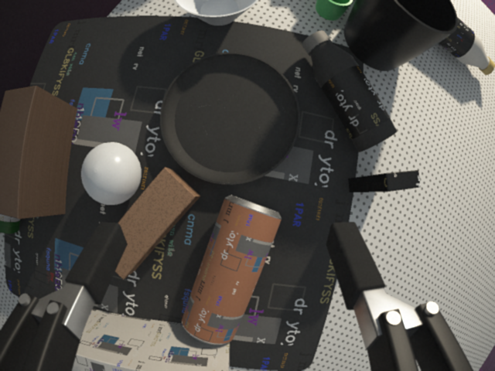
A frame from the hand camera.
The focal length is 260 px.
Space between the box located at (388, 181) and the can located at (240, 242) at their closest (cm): 8.3 cm
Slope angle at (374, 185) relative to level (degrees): 90°
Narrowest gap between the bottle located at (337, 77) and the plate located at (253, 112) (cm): 2.7 cm
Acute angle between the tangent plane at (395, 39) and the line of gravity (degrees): 3°
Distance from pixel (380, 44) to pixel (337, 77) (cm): 6.9 cm
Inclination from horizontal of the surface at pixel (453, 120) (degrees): 0°
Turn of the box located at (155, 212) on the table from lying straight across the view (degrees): 48°
